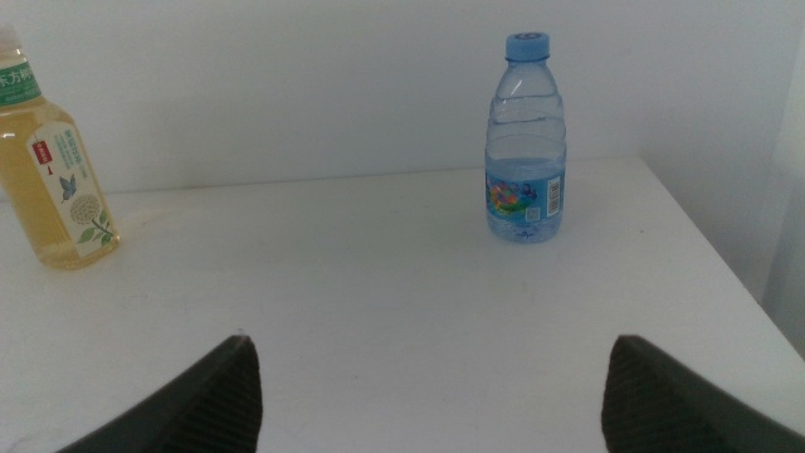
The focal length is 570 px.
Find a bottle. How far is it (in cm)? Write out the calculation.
Location: (526, 150)
Edge pixels: (525, 33), (525, 242)
Span in the image = 242 - 33 = 209 px
True span: about 16.6 cm
Distance from the camera = focal length * true span / span in the image = 570 * 16.6 / 209 = 45.3 cm
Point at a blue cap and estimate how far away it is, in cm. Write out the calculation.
Location: (526, 44)
Edge pixels: (506, 46), (549, 46)
Span in the image = 549 - 506 = 43 px
True span: about 3.1 cm
Distance from the camera = focal length * true span / span in the image = 570 * 3.1 / 43 = 41.1 cm
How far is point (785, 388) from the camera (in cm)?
32.0
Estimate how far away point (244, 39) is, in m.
0.575
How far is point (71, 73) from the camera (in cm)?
60.0
